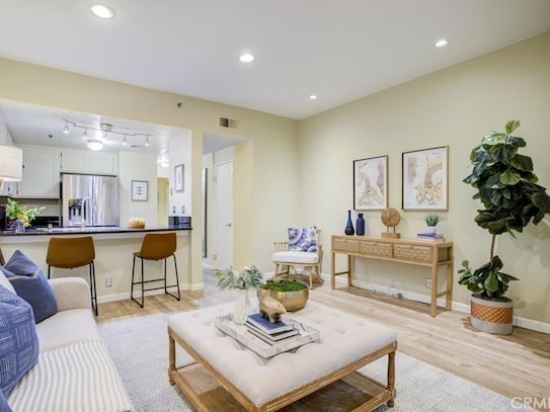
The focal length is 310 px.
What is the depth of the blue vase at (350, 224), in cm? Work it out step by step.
Endpoints: (349, 209), (349, 235)
Real size ~ 36.6 cm
Size in the image = 235 - 209 = 26 px
Distance from the camera = focal length * real size / size in the image = 310 * 36.6 / 26 = 436.4 cm
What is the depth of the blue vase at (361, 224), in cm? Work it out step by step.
Endpoints: (360, 212), (360, 235)
Real size ~ 32.2 cm
Size in the image = 235 - 212 = 23 px
Distance from the camera = focal length * real size / size in the image = 310 * 32.2 / 23 = 434.0 cm
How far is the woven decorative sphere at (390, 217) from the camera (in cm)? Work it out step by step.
Endpoints: (380, 217), (401, 217)
Real size ~ 26.6 cm
Size in the image = 401 - 380 = 21 px
Distance from the camera = focal length * real size / size in the image = 310 * 26.6 / 21 = 392.7 cm
